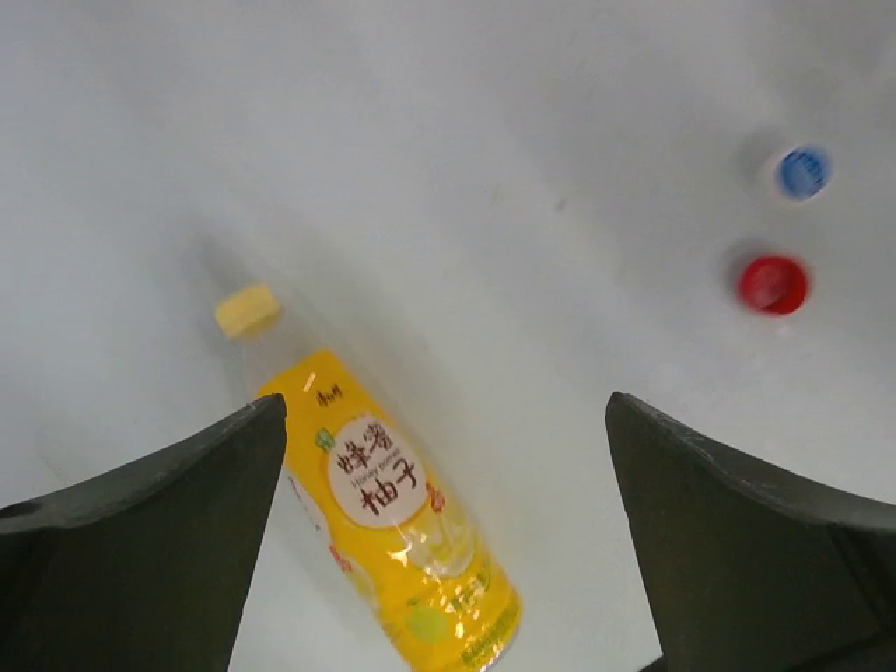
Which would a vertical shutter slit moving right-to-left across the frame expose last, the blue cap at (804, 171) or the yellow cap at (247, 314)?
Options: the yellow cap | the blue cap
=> the yellow cap
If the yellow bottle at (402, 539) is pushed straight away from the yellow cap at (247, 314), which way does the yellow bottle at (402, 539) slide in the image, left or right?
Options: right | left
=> right
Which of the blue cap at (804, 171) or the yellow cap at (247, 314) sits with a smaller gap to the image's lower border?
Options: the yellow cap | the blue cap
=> the yellow cap
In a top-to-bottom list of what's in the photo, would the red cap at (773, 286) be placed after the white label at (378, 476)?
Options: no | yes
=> no
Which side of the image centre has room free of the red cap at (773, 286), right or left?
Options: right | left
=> left
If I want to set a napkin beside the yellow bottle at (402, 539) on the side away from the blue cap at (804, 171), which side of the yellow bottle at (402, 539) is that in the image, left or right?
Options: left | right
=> left
